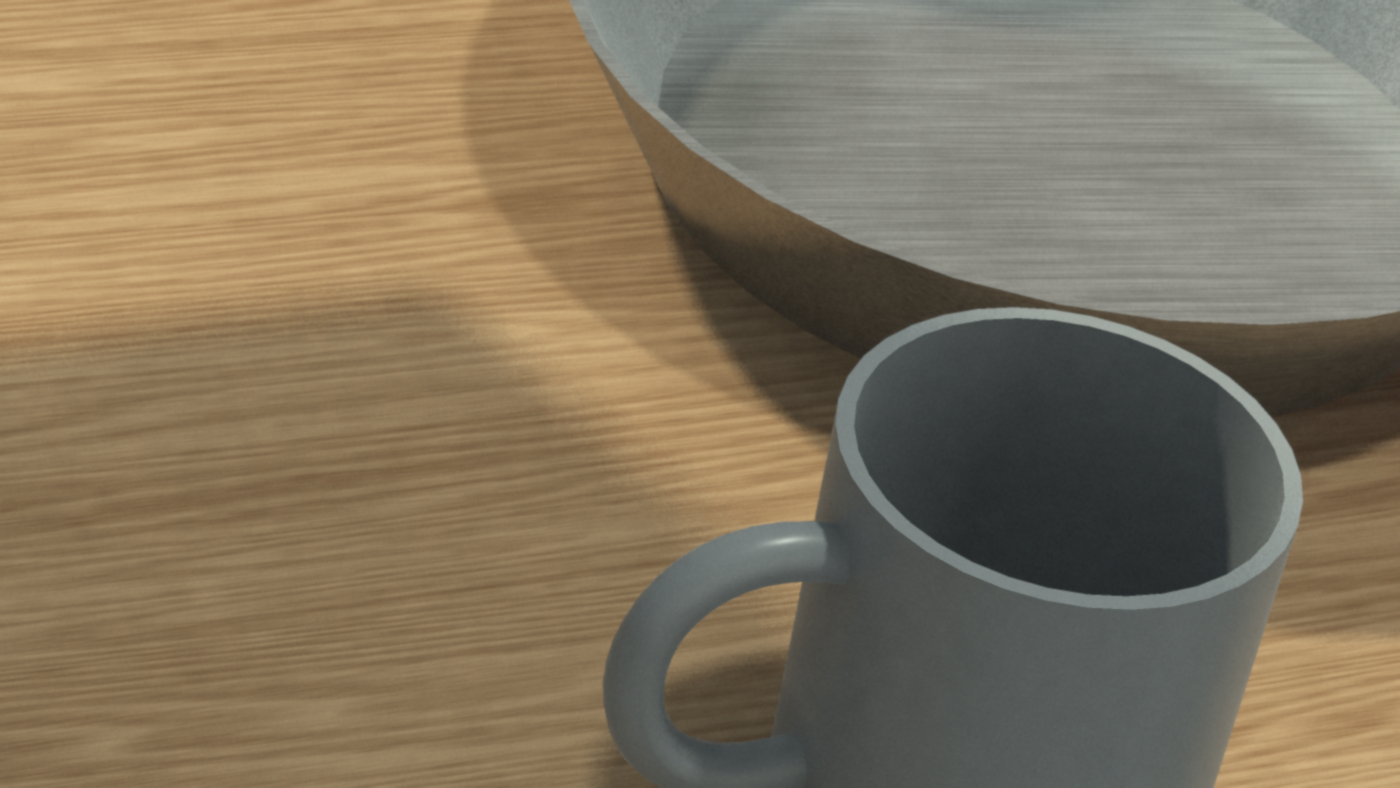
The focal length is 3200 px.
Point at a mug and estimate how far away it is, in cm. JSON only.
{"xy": [962, 642], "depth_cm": 49.7}
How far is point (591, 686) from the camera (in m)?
0.58
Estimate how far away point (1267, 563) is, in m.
0.50
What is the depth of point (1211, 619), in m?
0.50
